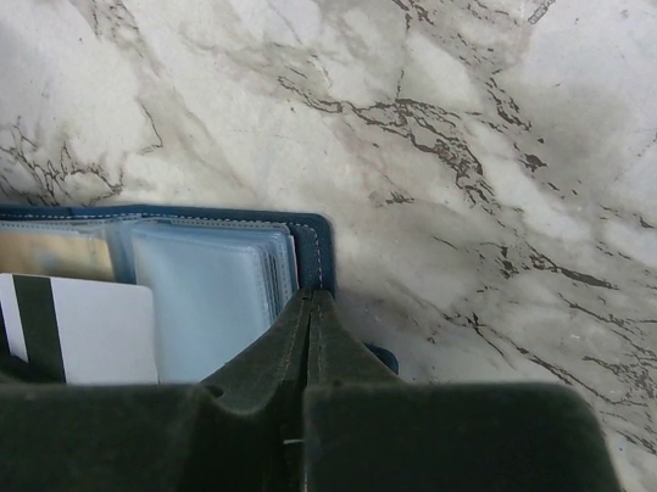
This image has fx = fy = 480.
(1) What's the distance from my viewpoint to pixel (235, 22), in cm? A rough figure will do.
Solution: 14 centimeters
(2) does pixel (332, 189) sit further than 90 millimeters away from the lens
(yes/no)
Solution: yes
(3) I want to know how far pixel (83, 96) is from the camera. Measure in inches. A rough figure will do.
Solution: 7 inches
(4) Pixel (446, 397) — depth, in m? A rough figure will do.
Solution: 0.03 meters
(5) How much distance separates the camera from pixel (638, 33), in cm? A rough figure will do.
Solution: 10 centimeters
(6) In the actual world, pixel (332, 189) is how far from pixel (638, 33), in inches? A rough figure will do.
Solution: 3 inches
